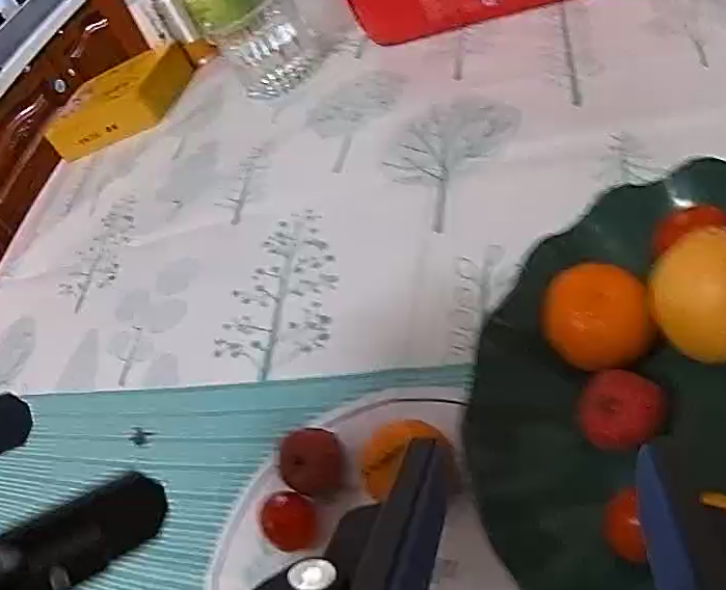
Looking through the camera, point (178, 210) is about 511 millimetres away.
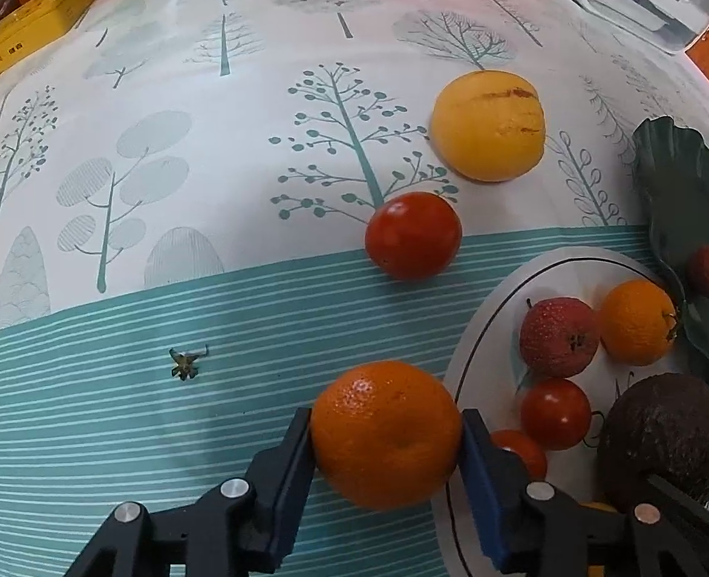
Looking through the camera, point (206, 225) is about 150 millimetres away.
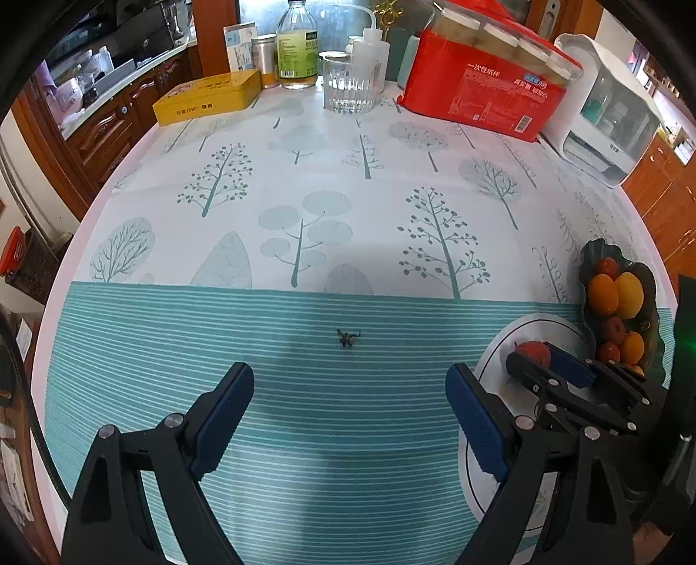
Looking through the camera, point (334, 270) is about 205 millimetres away.
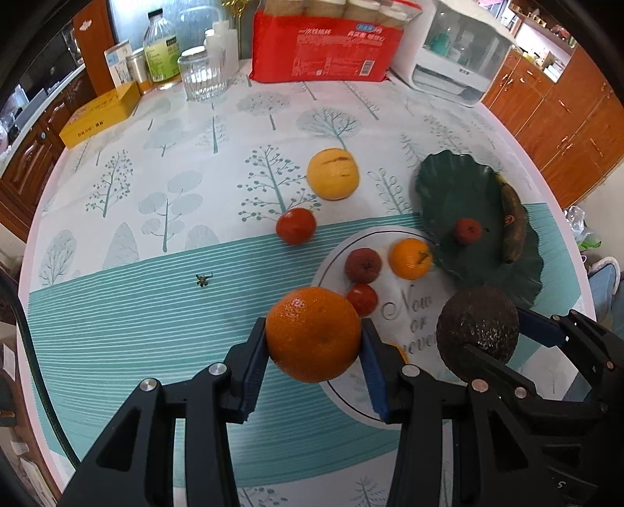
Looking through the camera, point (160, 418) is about 54 millimetres away.
